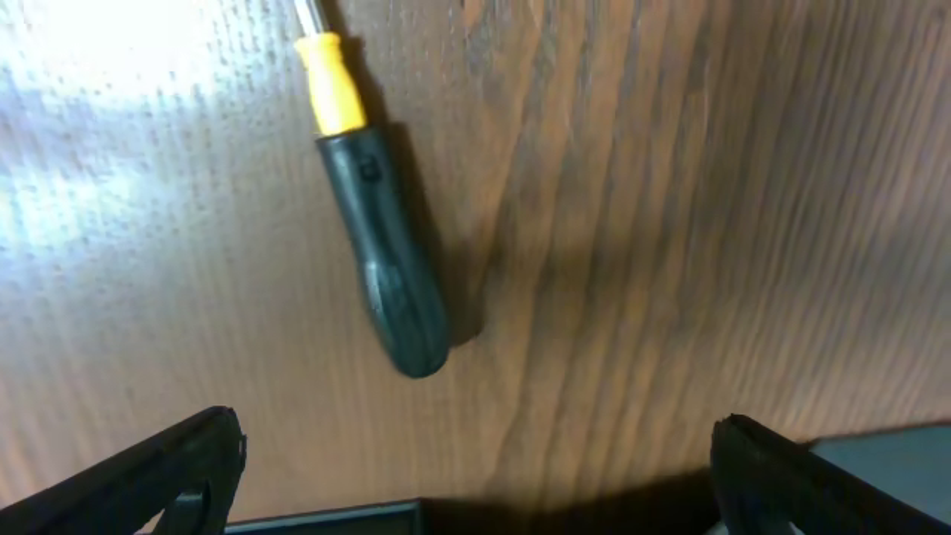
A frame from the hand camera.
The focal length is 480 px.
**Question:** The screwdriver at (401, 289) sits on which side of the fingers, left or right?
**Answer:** Left

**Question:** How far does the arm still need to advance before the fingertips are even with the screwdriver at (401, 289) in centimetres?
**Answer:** About 5.0 cm

